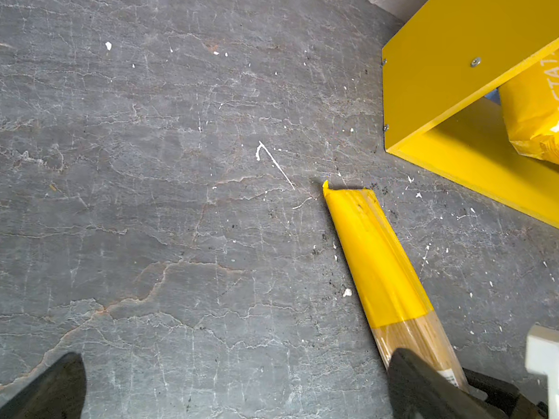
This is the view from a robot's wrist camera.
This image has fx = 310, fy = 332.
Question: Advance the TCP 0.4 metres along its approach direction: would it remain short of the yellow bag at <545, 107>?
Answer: nope

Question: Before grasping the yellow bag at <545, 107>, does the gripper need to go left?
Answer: nope

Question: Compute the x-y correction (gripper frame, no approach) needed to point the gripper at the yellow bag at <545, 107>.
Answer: right by 0.294 metres; up by 0.026 metres

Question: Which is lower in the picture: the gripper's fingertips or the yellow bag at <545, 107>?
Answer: the gripper's fingertips

